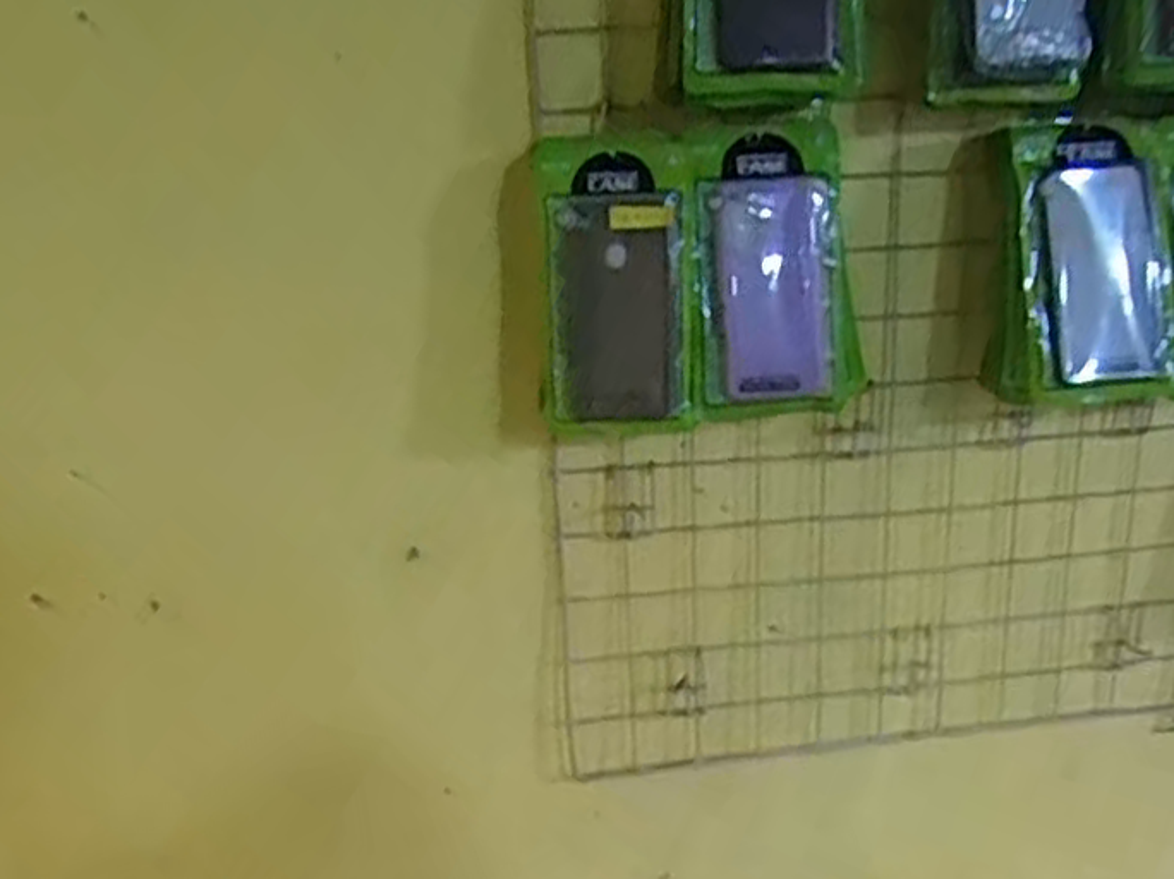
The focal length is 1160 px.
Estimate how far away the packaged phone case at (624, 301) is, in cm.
86.0
